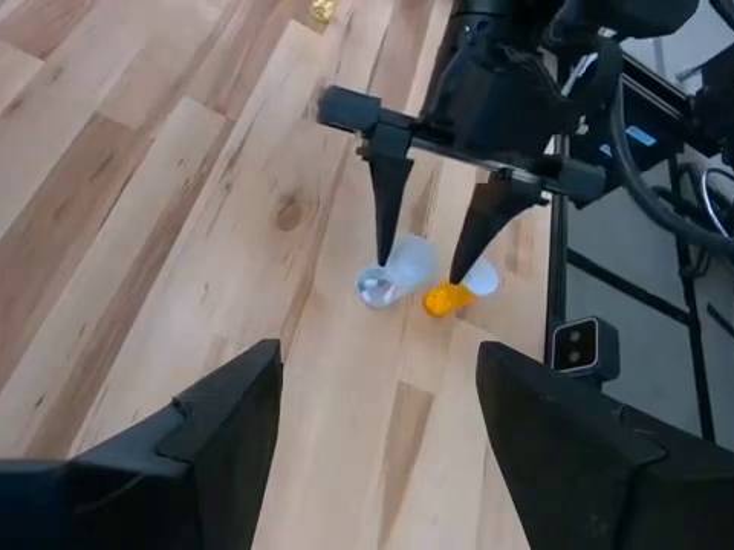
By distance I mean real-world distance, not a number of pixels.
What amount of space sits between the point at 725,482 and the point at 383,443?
307 mm

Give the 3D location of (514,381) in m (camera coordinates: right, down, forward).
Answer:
(0.026, 0.019, 0.090)

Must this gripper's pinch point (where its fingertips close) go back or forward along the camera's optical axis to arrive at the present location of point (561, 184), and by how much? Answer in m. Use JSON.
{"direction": "forward", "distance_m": 0.172}

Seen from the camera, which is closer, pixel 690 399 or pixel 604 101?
pixel 604 101

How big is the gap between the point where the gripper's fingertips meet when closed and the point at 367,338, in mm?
259

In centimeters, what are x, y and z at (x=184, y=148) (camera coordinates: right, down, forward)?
(-13.5, -9.3, 35.9)

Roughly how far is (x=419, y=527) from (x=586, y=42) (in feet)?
1.027

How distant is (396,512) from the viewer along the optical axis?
12.89 inches

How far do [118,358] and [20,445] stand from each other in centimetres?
6.5

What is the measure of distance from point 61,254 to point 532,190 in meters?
0.289

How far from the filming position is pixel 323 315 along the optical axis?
1.174ft

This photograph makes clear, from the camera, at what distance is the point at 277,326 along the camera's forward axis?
339 millimetres

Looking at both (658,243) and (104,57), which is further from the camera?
(658,243)

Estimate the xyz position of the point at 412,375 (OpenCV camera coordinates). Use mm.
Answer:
(33, 75, 373)

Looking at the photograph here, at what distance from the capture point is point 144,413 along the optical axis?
281 millimetres

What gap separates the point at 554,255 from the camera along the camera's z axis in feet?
1.639

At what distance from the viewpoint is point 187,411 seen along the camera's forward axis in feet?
0.228

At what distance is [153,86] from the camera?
0.368m

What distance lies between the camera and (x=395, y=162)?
0.966ft

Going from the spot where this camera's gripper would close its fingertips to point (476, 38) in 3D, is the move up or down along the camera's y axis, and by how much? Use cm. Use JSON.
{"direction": "up", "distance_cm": 14.8}

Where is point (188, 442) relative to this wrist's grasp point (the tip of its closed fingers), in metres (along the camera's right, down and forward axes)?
(-0.027, 0.001, -0.049)

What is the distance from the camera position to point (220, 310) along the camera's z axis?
32.5cm

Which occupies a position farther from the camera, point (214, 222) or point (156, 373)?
point (214, 222)

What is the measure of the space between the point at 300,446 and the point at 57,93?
0.292 metres

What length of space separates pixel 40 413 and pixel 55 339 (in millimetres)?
41

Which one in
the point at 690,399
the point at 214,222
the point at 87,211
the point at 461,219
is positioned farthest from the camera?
the point at 690,399

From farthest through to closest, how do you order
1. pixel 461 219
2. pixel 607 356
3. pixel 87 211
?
1. pixel 461 219
2. pixel 607 356
3. pixel 87 211
